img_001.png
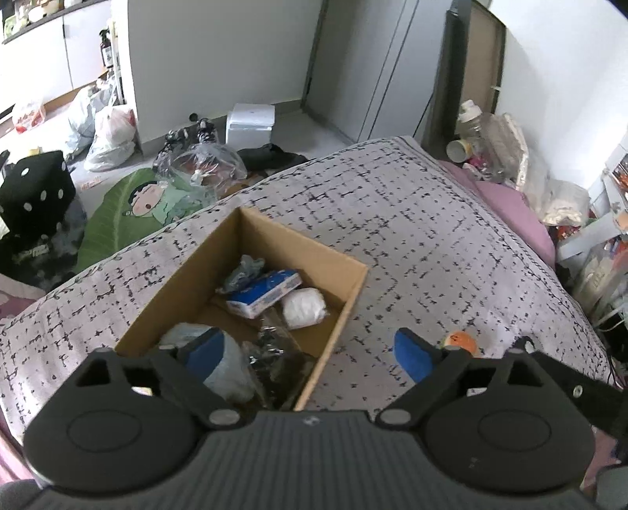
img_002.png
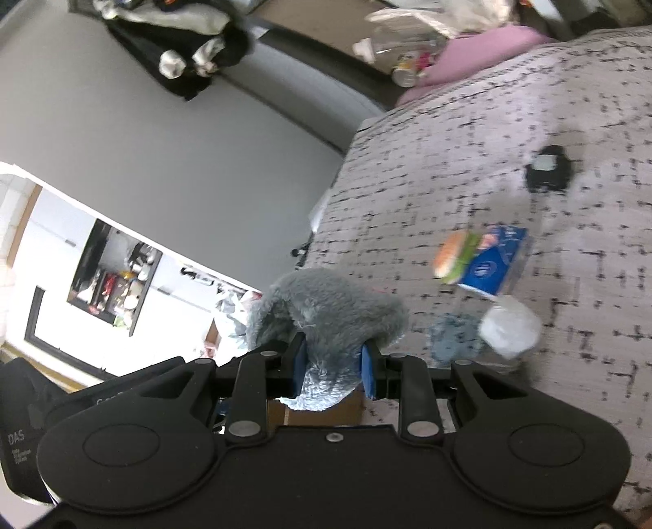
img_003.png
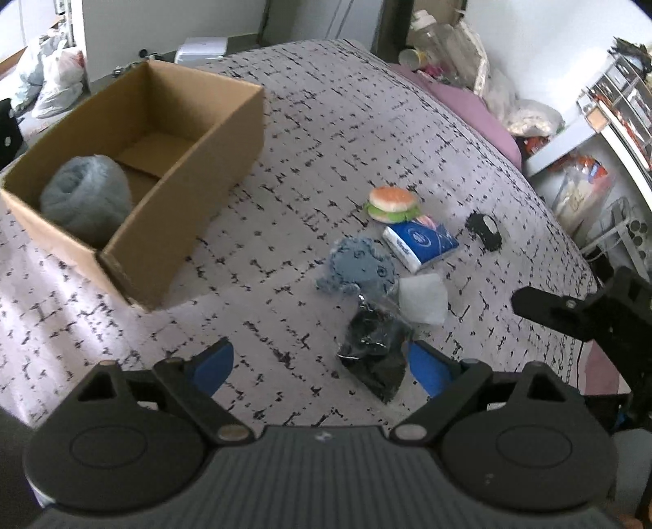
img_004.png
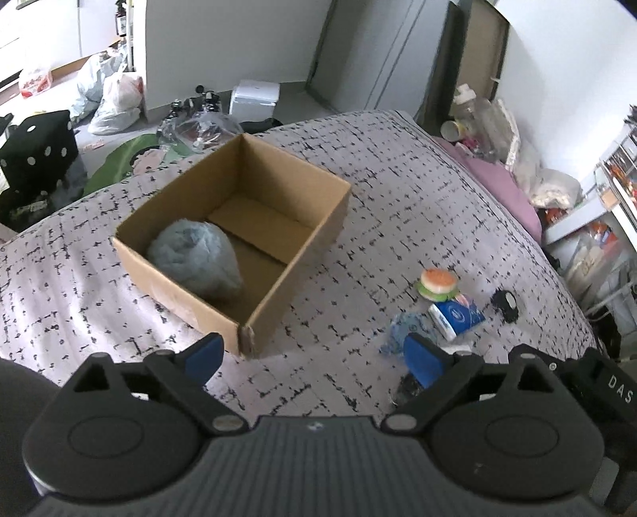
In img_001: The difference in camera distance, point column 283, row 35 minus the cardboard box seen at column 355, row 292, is 0.800 meters.
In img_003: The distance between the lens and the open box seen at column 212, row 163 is 0.202 meters.
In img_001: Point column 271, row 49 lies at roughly 1.088 meters from the camera.
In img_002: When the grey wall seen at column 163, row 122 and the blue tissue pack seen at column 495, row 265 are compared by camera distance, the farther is the grey wall.
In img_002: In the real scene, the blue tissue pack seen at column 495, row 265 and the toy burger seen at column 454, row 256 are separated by 0.042 meters, point to point.
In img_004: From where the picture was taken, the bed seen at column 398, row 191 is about 0.467 meters away.
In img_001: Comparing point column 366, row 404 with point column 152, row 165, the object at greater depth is point column 152, row 165.
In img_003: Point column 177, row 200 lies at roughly 0.180 meters from the camera.
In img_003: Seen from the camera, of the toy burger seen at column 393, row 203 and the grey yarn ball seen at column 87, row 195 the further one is the toy burger.
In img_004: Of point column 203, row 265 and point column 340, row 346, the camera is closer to point column 203, row 265.
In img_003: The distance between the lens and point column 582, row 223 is 0.625 meters.
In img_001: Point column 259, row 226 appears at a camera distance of 0.302 meters.
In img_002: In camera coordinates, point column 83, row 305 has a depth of 2.144 meters.
